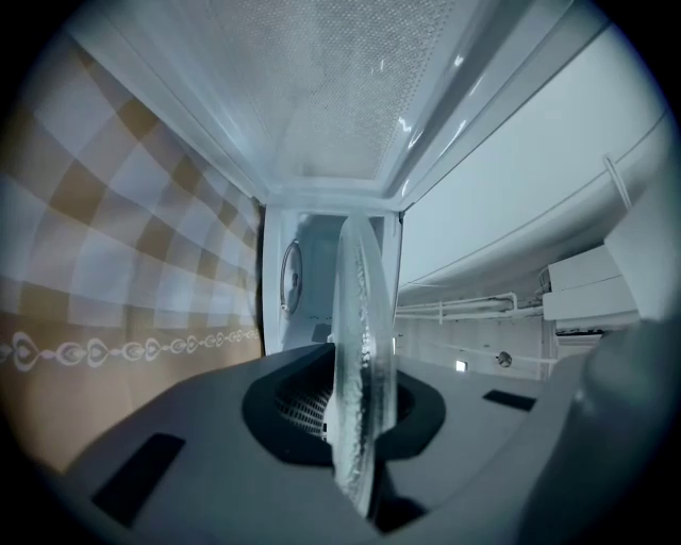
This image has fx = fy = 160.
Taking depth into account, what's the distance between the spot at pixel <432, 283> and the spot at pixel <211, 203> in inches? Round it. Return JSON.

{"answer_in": 117}

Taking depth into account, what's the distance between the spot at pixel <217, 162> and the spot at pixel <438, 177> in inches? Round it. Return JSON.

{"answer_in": 9}

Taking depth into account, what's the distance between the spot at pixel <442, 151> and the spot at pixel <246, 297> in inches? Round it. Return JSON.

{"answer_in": 12}

